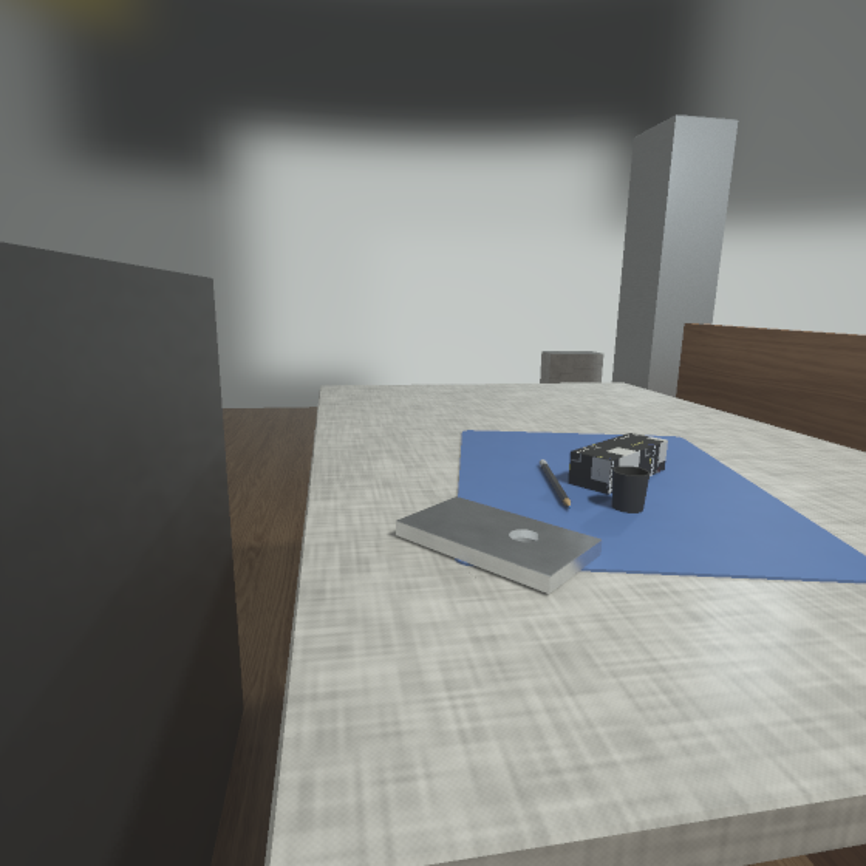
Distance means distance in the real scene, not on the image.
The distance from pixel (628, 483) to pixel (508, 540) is 14.1 centimetres.
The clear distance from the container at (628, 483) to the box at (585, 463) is 1.8 centimetres.
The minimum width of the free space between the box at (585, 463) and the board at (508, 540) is 12.5 centimetres.
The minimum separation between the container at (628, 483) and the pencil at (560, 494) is 3.6 centimetres.
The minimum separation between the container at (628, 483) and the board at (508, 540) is 9.1 centimetres.
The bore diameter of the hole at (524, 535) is 2.2 centimetres.
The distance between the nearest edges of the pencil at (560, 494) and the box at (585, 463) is 1.1 centimetres.
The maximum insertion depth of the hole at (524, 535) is 0.6 centimetres.
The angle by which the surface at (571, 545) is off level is 0°.
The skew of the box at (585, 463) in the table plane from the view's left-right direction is 44°.
